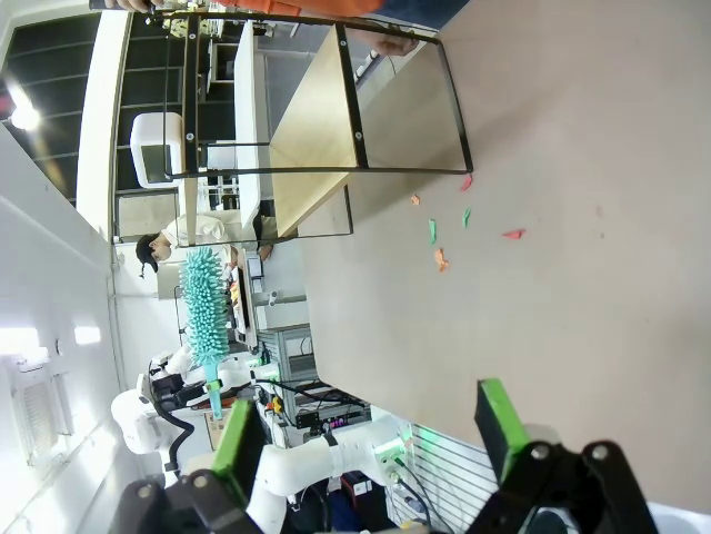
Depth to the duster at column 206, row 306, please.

876mm

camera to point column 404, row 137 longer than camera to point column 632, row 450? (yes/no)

Yes

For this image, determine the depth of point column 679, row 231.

249mm

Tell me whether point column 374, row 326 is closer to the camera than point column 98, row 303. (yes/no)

Yes

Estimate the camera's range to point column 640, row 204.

281mm

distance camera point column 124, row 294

5285mm

